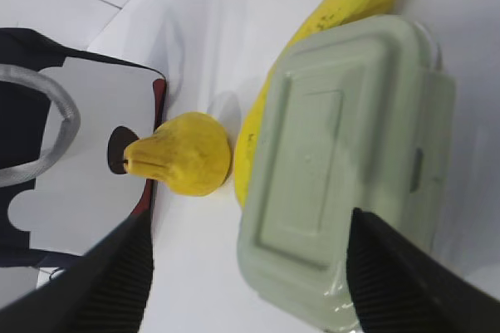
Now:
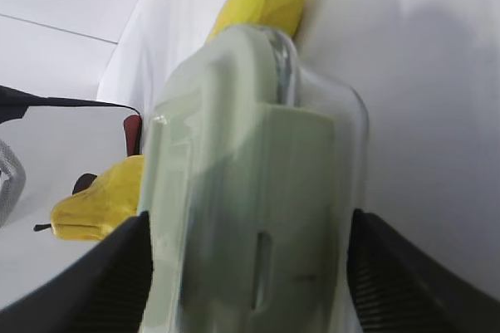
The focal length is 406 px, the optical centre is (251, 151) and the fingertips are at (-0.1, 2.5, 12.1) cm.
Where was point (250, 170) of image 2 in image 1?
[412, 110]
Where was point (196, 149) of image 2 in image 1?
[351, 96]
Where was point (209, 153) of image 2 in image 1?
[374, 98]
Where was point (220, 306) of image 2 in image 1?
[383, 194]
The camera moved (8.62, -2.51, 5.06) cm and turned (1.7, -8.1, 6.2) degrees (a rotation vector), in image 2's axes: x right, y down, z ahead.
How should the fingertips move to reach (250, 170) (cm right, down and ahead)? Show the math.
In image 1: (412, 110)
Lens distortion: small
With the camera's turn undone = (412, 110) rotated by (-1.7, 8.1, -6.2) degrees = (477, 98)
Parallax in x = 477 - 250 = 227 px
Pixels from centre = 477 - 251 = 226 px
Depth = (focal length * move right - pixels from centre * move ahead) / parallax = (406 * 8.62 - 226 * 5.06) / 227 = (3499.72 - 1143.56) / 227 = 2356.16 / 227 = 10.4 cm
Right of the camera = (x - centre x) * depth / focal length = (250 - 251) * 10.4 / 406 = 0.0 cm
Down from the camera = (y - centre y) * depth / focal length = (170 - 151) * 10.4 / 406 = 0.5 cm
Offset = (right, down, depth) - fingertips = (0.0, 0.5, 10.4) - (-0.1, 2.5, 12.1) = (0.1, -2.0, -1.7) cm
If I closed now, would that point be between the fingertips? no
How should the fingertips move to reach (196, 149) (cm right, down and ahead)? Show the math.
In image 1: (351, 96)
Lens distortion: small
With the camera's turn undone = (351, 96) rotated by (-1.7, 8.1, -6.2) degrees = (408, 92)
Parallax in x = 408 - 196 = 212 px
Pixels from centre = 408 - 251 = 157 px
Depth = (focal length * move right - pixels from centre * move ahead) / parallax = (406 * 8.62 - 157 * 5.06) / 212 = (3499.72 - 794.42) / 212 = 2705.3 / 212 = 12.8 cm
Right of the camera = (x - centre x) * depth / focal length = (196 - 251) * 12.8 / 406 = -1.7 cm
Down from the camera = (y - centre y) * depth / focal length = (149 - 151) * 12.8 / 406 = -0.1 cm
Offset = (right, down, depth) - fingertips = (-1.7, -0.1, 12.8) - (-0.1, 2.5, 12.1) = (-1.6, -2.6, 0.7) cm
If I closed now, would that point be between the fingertips? no
